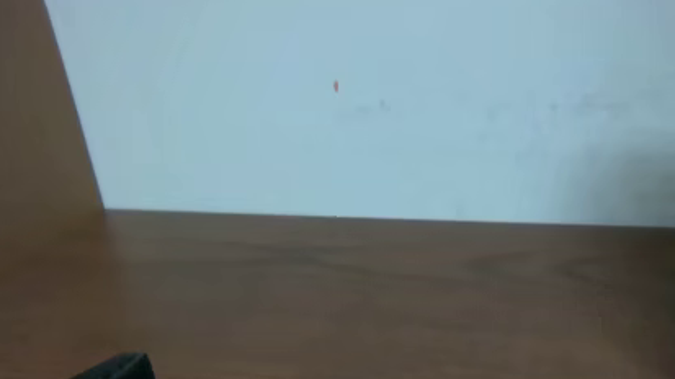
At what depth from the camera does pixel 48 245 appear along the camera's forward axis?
703 mm

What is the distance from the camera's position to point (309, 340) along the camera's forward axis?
466 mm

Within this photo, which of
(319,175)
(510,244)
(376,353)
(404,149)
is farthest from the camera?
(319,175)

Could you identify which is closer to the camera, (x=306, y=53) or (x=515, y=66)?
(x=515, y=66)

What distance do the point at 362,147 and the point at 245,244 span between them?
7.09 inches

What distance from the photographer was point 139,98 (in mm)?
711

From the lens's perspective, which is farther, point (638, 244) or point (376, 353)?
point (638, 244)

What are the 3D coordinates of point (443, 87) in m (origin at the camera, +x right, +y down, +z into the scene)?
(0.121, -0.115, 0.590)

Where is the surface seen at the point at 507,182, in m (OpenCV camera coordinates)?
(0.202, -0.009, 0.610)

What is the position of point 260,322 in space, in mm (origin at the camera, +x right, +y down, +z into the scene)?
(-69, 123, 501)

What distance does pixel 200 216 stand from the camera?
2.438ft

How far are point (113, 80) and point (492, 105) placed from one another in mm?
473

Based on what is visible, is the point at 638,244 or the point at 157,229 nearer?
the point at 638,244

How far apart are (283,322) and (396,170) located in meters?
0.242

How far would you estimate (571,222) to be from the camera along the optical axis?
606 millimetres

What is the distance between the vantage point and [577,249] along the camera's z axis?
55.6 cm

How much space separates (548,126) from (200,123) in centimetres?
42.7

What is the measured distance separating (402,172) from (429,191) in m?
0.040

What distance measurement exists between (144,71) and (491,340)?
52.4 centimetres

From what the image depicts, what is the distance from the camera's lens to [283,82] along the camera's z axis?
2.114 feet

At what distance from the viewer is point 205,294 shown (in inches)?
21.86

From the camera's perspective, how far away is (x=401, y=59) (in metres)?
0.592

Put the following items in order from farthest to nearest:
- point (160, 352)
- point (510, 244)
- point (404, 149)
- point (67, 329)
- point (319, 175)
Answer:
point (319, 175), point (404, 149), point (510, 244), point (67, 329), point (160, 352)
